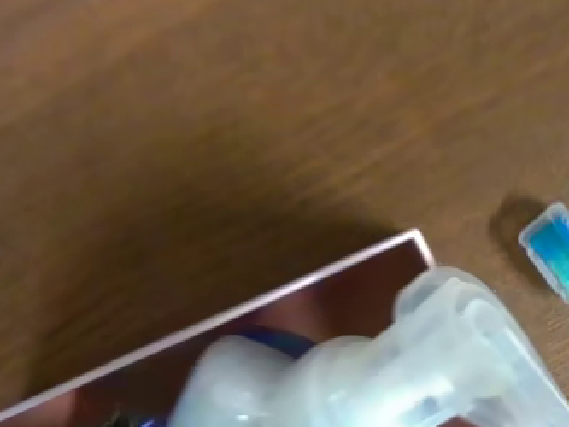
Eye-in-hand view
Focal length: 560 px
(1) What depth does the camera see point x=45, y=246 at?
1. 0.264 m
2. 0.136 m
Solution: 1.
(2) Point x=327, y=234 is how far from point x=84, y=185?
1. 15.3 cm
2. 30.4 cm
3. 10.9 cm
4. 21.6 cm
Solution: 3.
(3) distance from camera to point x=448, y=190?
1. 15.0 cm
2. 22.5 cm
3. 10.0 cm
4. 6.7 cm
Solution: 2.
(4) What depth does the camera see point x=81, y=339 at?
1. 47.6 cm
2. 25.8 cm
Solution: 2.
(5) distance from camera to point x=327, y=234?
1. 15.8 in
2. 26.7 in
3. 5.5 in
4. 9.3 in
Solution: 4.
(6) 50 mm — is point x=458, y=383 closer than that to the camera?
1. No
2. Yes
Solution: 1.
